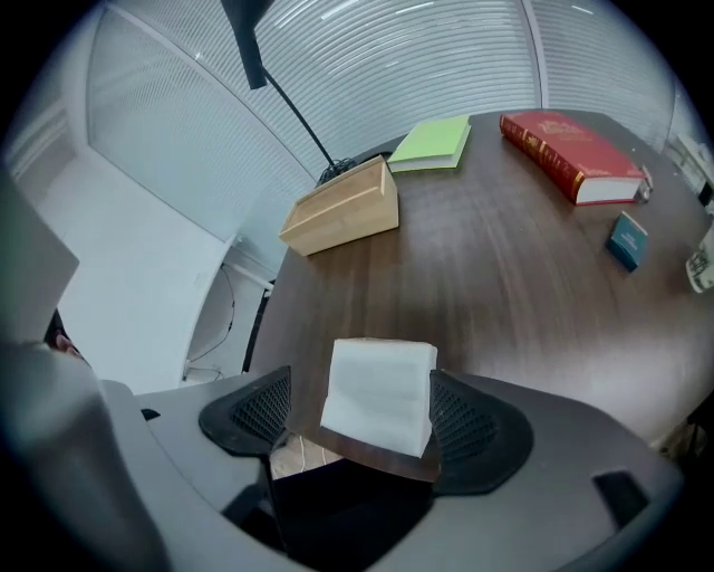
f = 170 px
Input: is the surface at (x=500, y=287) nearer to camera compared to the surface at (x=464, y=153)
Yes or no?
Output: Yes
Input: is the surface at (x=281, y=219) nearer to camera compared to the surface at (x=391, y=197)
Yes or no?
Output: No
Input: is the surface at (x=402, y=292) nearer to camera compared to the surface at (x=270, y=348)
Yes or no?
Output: Yes
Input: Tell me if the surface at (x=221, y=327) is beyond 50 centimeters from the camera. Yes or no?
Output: Yes
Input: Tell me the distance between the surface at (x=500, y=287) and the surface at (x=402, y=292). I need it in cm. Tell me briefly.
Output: Roughly 11.9 centimeters in a straight line.
